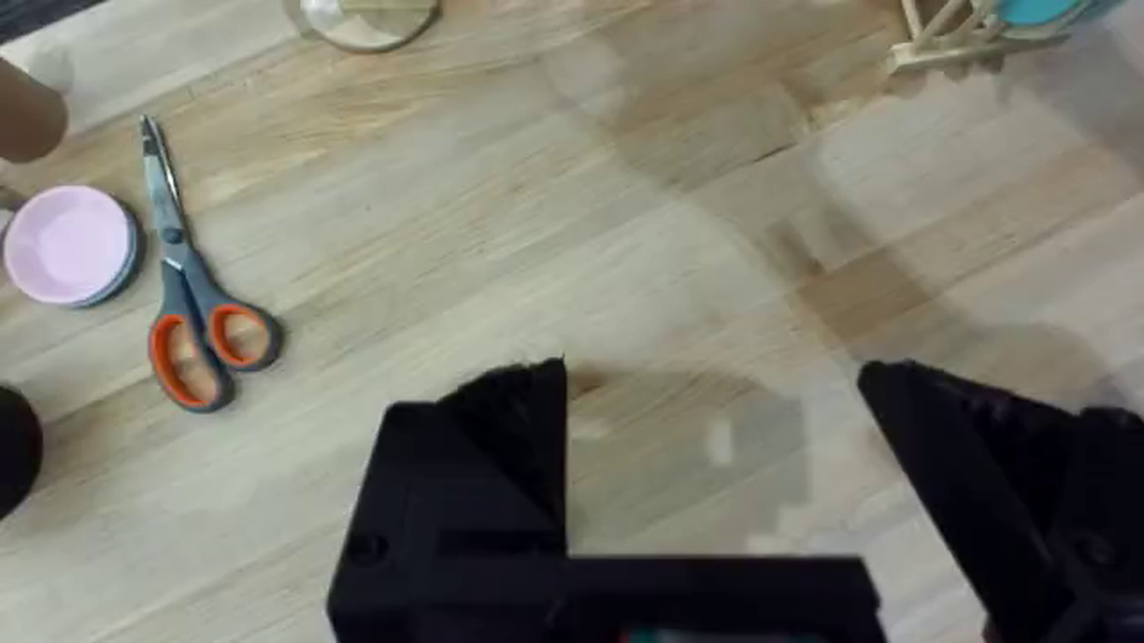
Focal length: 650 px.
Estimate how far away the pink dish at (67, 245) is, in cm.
43.3
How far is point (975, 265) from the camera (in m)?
0.43
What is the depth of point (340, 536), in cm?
40.5
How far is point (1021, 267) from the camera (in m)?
0.43
